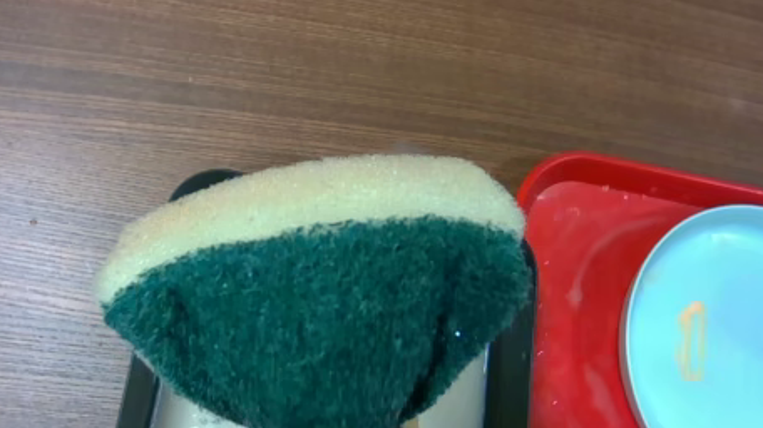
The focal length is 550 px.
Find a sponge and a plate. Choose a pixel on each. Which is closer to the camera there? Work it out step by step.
Sponge: at (310, 288), depth ≈ 5.7 cm
Plate: at (753, 343), depth ≈ 32.6 cm
Depths: 5.7 < 32.6
Closer: sponge
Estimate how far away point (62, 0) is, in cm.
31.9
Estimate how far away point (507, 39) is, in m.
0.359
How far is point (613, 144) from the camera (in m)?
0.352
